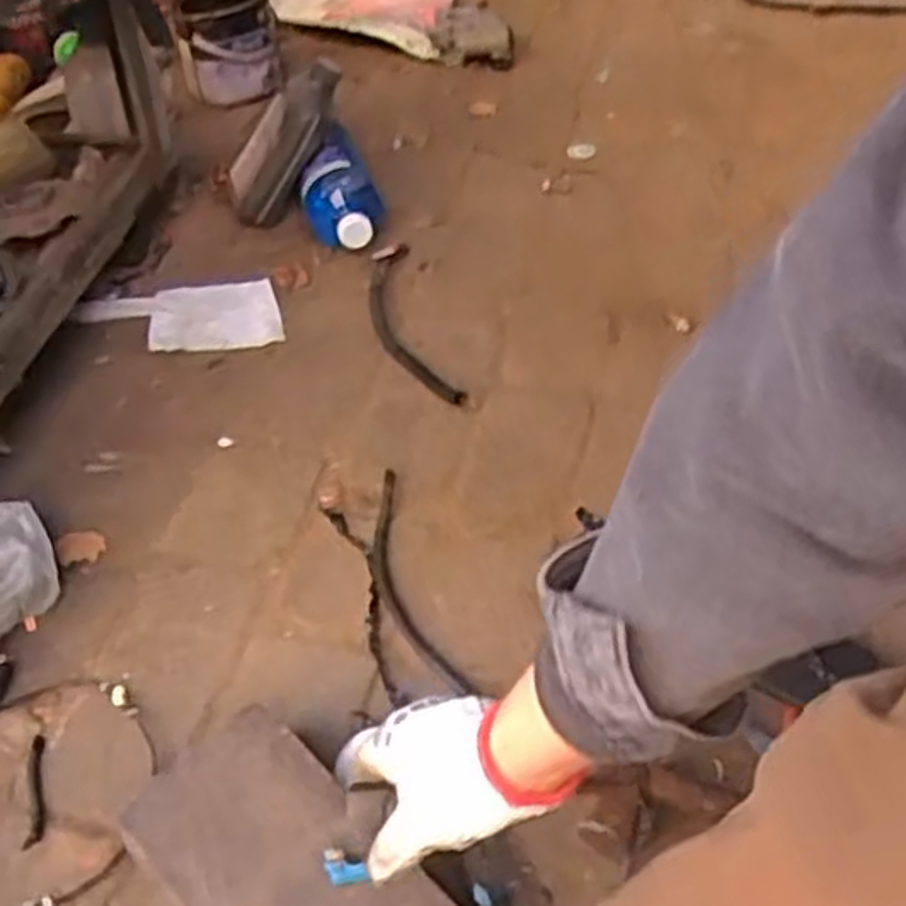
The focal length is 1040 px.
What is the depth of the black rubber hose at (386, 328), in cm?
112.4
